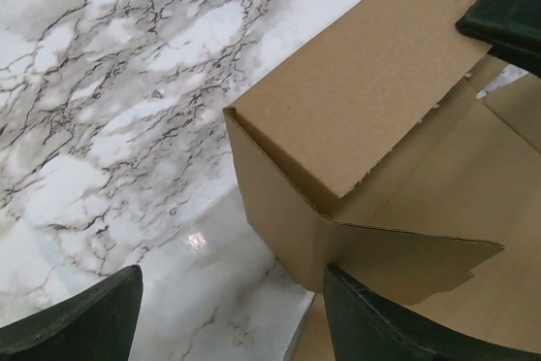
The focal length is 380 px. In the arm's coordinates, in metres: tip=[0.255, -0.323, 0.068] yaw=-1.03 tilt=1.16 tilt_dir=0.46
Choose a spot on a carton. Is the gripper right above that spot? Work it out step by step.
Carton: at (371, 189)
Where the gripper would land: (218, 291)
Error right in the image ≈ 0.090 m
Error up in the image ≈ 0.061 m
Image right, in the arm's axes = (cos(yaw), sin(yaw)) = (cos(-1.03), sin(-1.03)) = (0.515, -0.857)
Image up, in the arm's axes = (-sin(yaw), cos(yaw)) = (0.857, 0.515)
Move = error right * image right + error up * image up = 0.090 * (0.515, -0.857) + 0.061 * (0.857, 0.515) = (0.099, -0.046) m
Goal = tip + move = (0.255, -0.323) + (0.099, -0.046) = (0.354, -0.369) m
Distance to move = sqrt(0.099^2 + (-0.046)^2) = 0.109 m
Lined up (within 0.02 m)? 0.109 >= 0.02, so no
